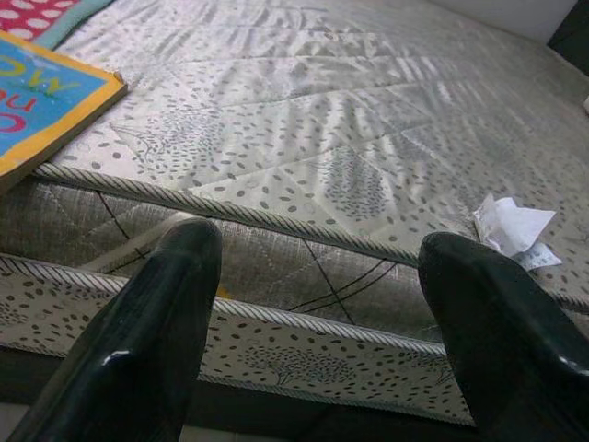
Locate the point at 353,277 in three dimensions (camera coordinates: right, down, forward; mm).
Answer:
(41, 42, 277)

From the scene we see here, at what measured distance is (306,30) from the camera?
0.617m

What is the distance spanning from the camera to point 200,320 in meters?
0.080

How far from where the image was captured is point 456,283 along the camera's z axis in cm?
8.1

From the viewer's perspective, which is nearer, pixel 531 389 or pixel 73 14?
pixel 531 389

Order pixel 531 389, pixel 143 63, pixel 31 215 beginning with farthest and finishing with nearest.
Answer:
pixel 143 63 → pixel 31 215 → pixel 531 389

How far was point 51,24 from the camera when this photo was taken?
14.85 inches

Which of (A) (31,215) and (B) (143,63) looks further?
(B) (143,63)

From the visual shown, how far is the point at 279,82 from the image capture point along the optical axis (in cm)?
44.5

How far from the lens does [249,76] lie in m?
0.432

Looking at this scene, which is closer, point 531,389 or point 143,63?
point 531,389

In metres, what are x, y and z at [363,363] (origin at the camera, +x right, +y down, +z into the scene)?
(0.055, 0.120, 0.317)

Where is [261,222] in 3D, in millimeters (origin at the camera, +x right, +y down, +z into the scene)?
(-26, 1, 266)

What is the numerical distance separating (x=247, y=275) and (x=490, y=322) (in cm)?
21.5

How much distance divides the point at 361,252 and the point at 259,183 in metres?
0.096

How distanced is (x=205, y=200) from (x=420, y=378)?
0.799ft

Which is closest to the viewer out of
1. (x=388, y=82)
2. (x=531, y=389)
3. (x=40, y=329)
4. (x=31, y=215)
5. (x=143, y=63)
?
(x=531, y=389)

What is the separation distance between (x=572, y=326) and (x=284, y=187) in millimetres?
254

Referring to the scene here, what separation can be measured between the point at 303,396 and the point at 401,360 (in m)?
0.128

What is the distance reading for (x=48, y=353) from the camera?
0.344 meters

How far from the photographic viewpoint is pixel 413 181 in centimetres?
37.2

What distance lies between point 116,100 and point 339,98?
25.4cm

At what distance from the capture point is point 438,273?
9.0 cm
